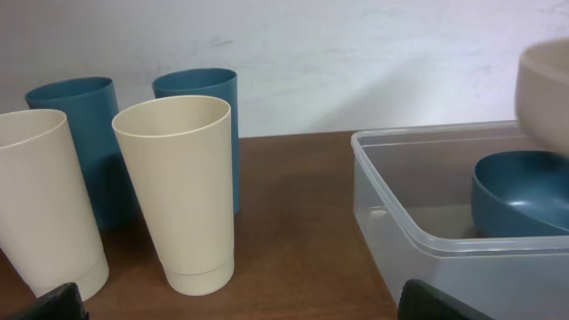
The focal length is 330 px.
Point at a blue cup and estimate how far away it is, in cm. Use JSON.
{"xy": [82, 96], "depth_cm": 32.4}
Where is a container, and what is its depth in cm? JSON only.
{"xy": [505, 273], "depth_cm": 22.4}
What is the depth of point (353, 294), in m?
0.30
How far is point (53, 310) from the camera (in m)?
0.08
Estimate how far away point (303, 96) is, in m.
0.59
